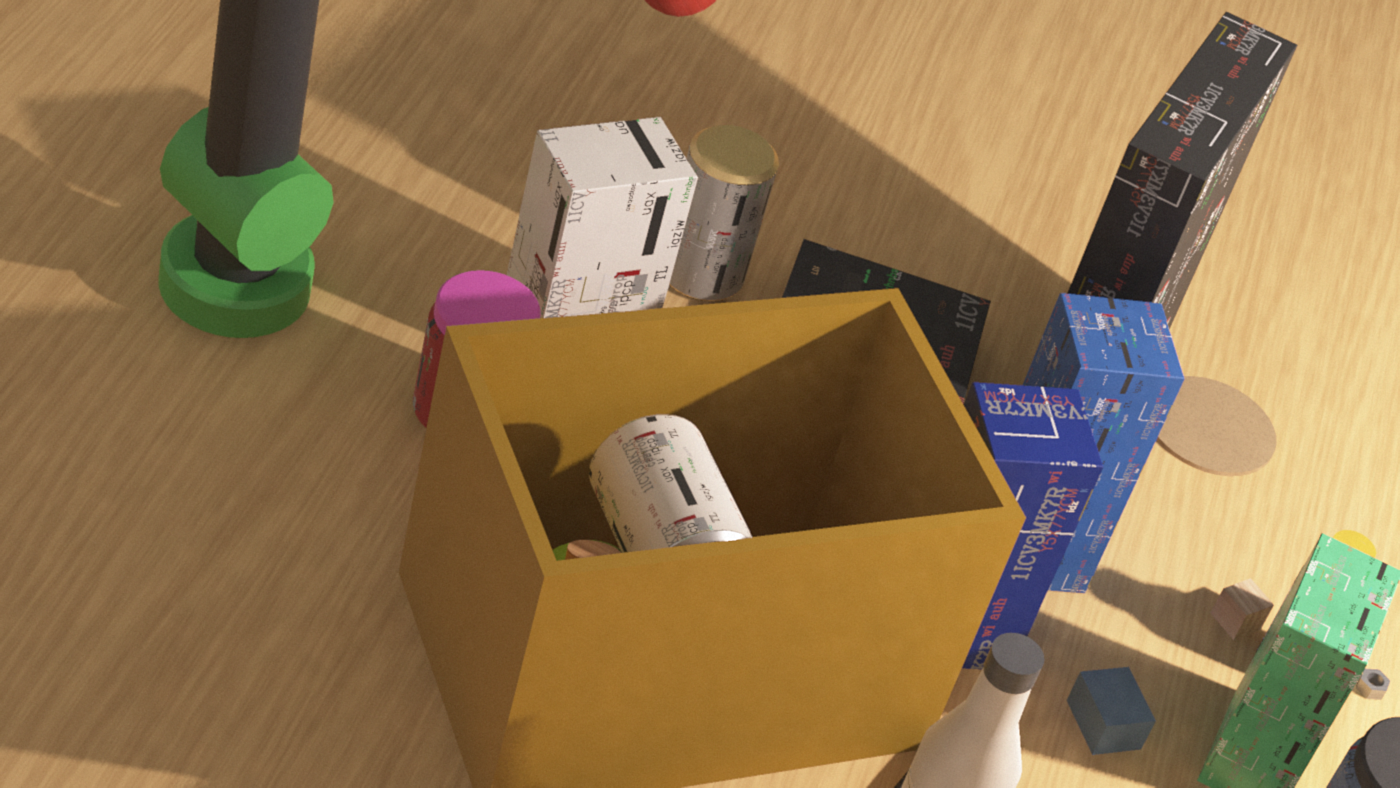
Prompt: How far would I have to move to get from the block at pixel (1110,710) to the cube at pixel (1242,609) in a straight line, in m?
Response: 0.16 m

Prompt: So how much further back is the can at pixel (723,211) than the point at (209,748), then, in m?
Response: 0.32 m

Prompt: What is the depth value of the cube at pixel (1242,609), in m?
Response: 1.81 m

Prompt: Distance of the point at (46,327) from the lens, in m?
Response: 1.80 m

Prompt: How far are the can at pixel (723,211) and the nut at pixel (1376,680) from each other, in m?
Response: 0.56 m

Prompt: Kindly provide the distance between the point at (46,327) and the point at (666,422). (Unit: m)
Response: 0.48 m

